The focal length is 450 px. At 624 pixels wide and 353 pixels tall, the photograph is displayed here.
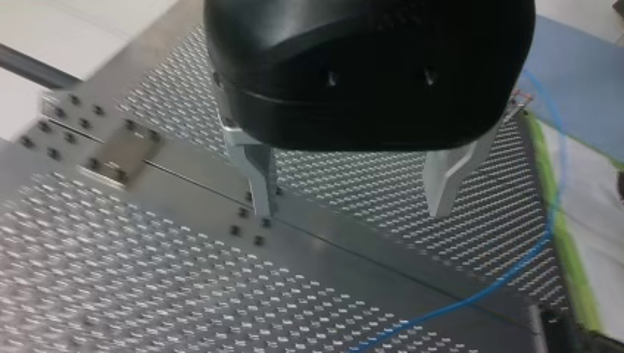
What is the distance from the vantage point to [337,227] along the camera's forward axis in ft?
1.943

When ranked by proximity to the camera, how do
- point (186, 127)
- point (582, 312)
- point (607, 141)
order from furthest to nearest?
point (607, 141), point (582, 312), point (186, 127)

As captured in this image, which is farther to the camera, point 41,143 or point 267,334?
point 41,143

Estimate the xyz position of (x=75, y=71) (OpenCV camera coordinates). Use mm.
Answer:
(-332, -164, 618)

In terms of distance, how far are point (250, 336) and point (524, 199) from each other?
0.628m

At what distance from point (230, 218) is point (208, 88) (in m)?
0.241

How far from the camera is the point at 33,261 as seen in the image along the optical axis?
0.402m

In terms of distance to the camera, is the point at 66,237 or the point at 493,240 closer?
the point at 66,237

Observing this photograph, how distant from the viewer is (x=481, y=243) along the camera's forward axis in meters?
0.703

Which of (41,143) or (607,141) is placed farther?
(607,141)

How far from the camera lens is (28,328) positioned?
365 mm

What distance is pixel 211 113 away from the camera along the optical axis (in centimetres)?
63.5

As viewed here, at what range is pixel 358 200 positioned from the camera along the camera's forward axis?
0.645 meters

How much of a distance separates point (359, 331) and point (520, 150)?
26.54 inches

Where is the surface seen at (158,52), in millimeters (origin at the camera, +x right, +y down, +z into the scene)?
(-240, -209, 679)

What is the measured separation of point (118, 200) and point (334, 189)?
0.288 m

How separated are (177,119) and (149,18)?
264 mm

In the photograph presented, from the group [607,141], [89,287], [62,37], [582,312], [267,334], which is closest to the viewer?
[89,287]

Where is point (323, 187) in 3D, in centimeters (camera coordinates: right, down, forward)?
(0.8, -0.4, 63.2)

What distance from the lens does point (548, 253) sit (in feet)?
2.502

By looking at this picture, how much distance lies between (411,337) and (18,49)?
24.93 inches

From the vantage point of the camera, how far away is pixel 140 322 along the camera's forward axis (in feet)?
1.334

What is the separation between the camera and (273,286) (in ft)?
1.607
